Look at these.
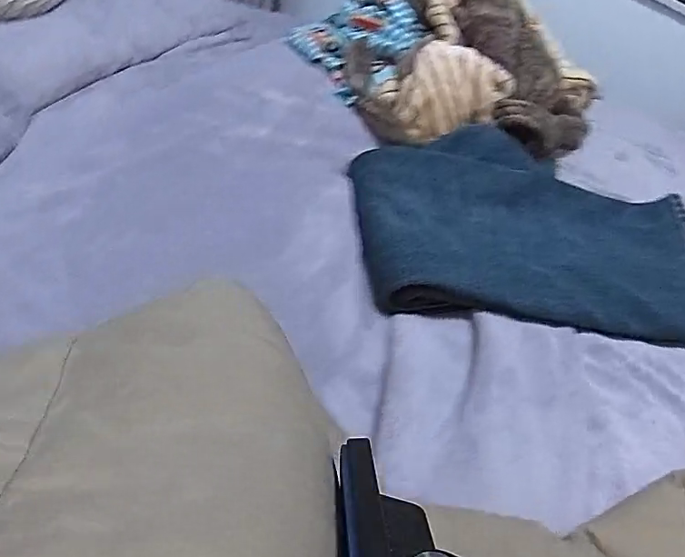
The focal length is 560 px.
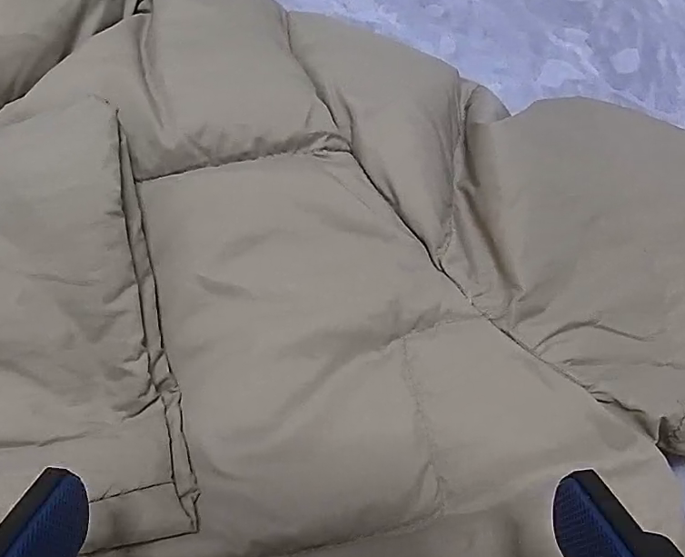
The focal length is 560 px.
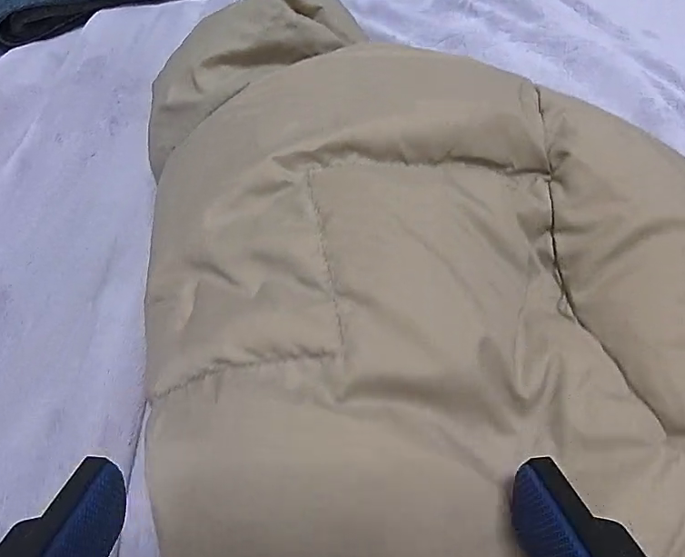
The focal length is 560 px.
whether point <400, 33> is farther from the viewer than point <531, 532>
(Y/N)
Y

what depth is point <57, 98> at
From the viewpoint of this photo, point <57, 98> is 28.5 cm away.

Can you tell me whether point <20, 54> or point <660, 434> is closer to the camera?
Looking at point <20, 54> and point <660, 434>, the camera sits closer to point <660, 434>.

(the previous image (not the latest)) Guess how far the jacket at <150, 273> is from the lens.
In camera coordinates, the jacket at <150, 273> has a depth of 16.6 cm.

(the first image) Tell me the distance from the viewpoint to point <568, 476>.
The camera's distance to point <568, 476> comes out to 32.5 cm.

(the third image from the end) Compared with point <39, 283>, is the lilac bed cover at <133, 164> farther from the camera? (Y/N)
Y

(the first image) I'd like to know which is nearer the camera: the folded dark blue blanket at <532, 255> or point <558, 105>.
For the folded dark blue blanket at <532, 255> versus point <558, 105>, closer to the camera is the folded dark blue blanket at <532, 255>.

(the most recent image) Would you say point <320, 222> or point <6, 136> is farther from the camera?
Of point <320, 222> and point <6, 136>, the more distant from the viewpoint is point <6, 136>.

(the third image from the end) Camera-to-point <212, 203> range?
In camera coordinates, point <212, 203> has a depth of 44.1 cm.

